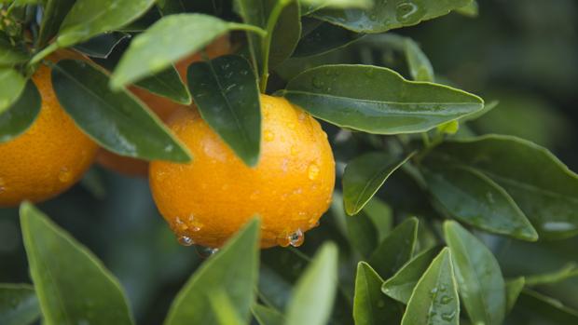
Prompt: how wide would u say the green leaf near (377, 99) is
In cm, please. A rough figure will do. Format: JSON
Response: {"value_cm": 2}

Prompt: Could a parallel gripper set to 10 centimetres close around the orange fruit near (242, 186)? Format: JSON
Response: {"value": true}

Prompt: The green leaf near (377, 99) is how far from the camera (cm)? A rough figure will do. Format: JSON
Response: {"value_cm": 36}

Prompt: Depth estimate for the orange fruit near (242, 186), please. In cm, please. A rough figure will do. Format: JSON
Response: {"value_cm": 34}

